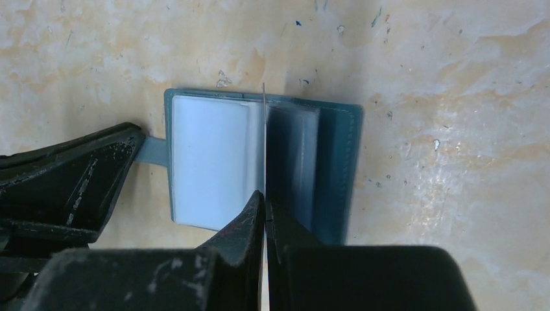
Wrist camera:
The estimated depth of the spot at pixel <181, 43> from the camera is 19.6 cm.
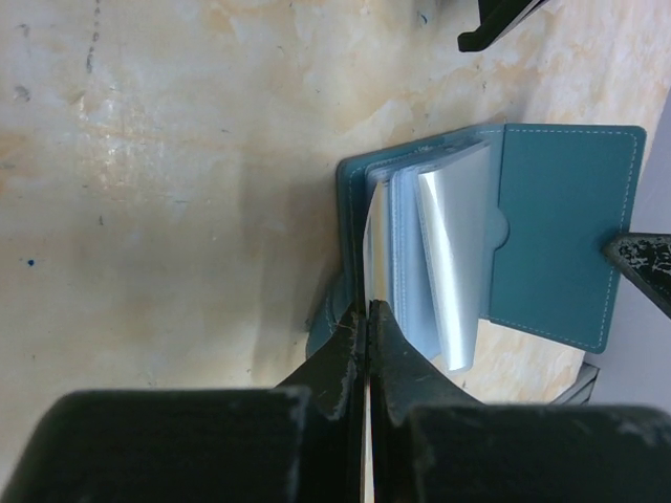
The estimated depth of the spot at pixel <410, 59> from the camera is 16.6 cm.
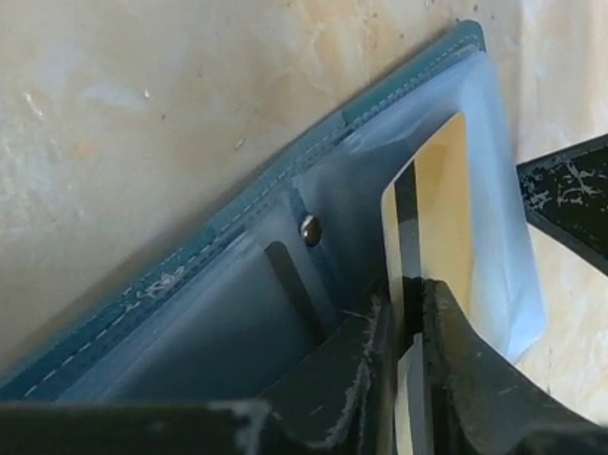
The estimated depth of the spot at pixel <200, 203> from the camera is 12.0 cm.
